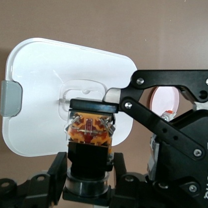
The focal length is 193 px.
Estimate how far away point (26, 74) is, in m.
0.35
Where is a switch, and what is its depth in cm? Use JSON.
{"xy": [89, 129], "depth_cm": 13.1}
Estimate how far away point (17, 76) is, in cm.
34.5
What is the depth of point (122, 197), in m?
0.09
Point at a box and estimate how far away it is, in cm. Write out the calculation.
Position in the image: (40, 100)
Edges: (54, 154), (75, 45)
Apparent size = √((75 - 54)² + (154 - 45)²) = 111 px
Actual size ≈ 23.7 cm
Distance = focal length × actual size / apparent size = 193 × 23.7 / 111 = 41.2 cm
